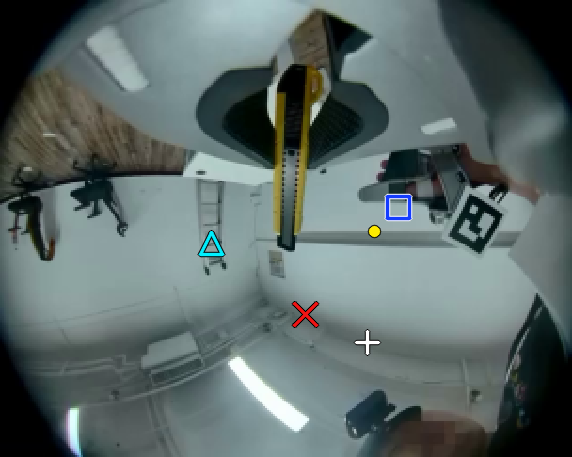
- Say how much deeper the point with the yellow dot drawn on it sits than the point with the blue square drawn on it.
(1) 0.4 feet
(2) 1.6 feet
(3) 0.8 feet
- (3)
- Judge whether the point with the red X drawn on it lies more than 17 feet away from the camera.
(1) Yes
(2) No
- (2)
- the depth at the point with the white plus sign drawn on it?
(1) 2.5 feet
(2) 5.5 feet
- (2)
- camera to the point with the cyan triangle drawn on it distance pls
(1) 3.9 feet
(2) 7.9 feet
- (2)
